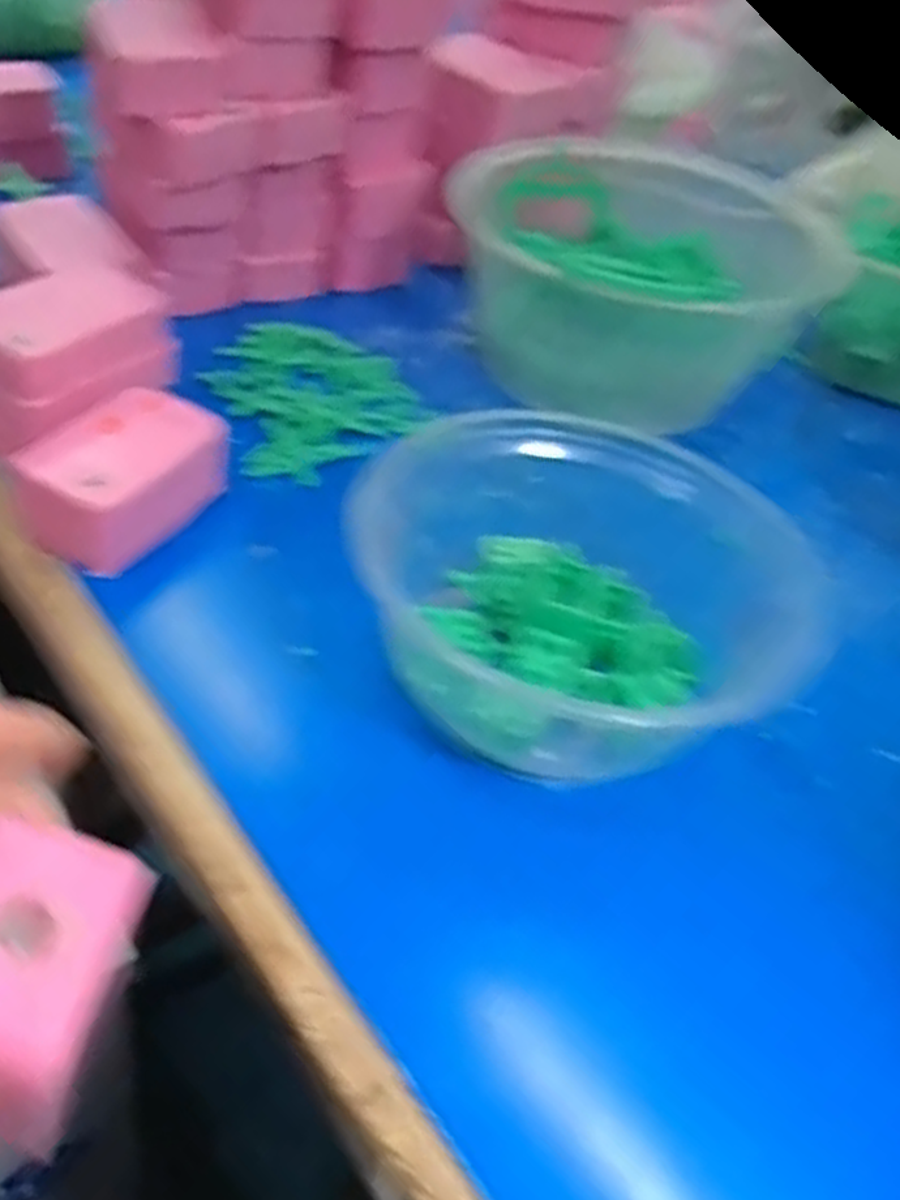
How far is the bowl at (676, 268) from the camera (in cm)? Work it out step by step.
Edges: (469, 270), (856, 270)
True span ≈ 17.8 cm
Span in the image = 856 − 469 = 387 px
Focal length ≈ 1030 px
Depth = focal length × true span ÷ span in the image = 1030 × 17.8 ÷ 387 = 47.4 cm
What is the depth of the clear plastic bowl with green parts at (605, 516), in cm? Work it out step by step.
Edges: (360, 580), (829, 580)
True span ≈ 15.6 cm
Span in the image = 829 − 360 = 469 px
Depth = focal length × true span ÷ span in the image = 1030 × 15.6 ÷ 469 = 34.3 cm
